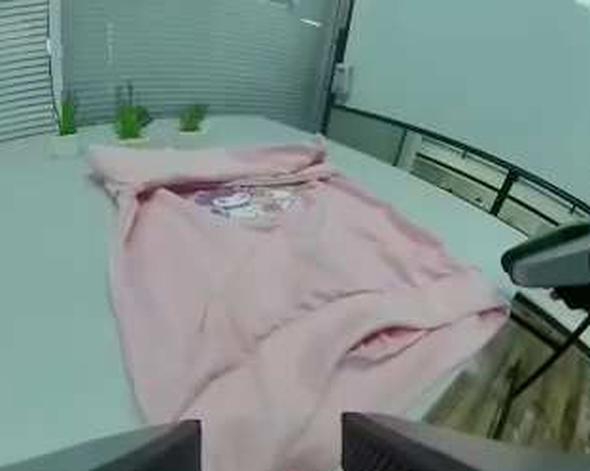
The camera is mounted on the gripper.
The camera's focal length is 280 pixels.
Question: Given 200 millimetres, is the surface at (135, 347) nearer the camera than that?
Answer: yep

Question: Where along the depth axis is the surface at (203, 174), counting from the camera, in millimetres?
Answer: 373 millimetres

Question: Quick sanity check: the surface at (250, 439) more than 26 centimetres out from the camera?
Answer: nope

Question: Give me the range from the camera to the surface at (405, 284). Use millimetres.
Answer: 259 millimetres

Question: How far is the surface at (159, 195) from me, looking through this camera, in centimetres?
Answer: 32.5 centimetres

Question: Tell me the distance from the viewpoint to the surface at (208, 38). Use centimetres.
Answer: 90.1 centimetres

